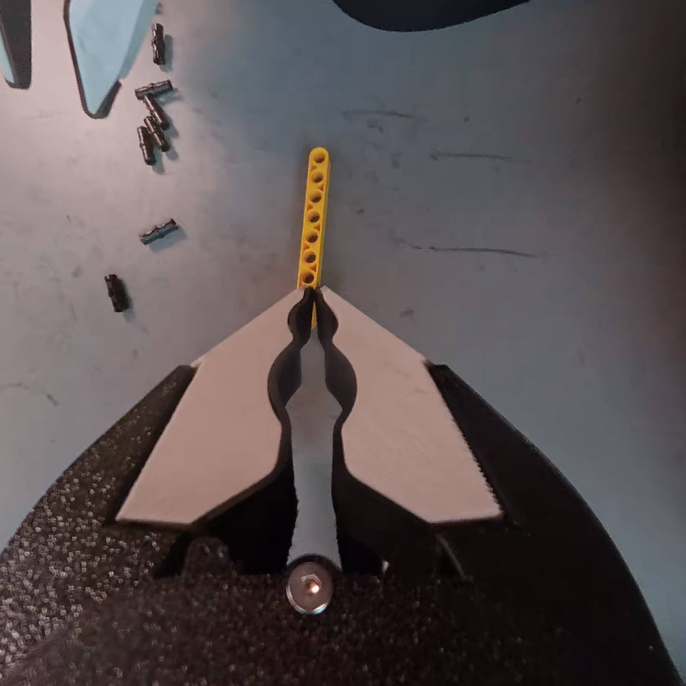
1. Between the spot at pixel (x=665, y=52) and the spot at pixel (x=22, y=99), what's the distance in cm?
27.3
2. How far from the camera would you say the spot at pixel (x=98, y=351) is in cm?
16.7
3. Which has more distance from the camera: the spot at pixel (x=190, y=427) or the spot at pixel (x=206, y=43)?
spot at pixel (x=206, y=43)
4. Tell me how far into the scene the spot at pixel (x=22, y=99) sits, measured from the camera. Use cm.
17.8
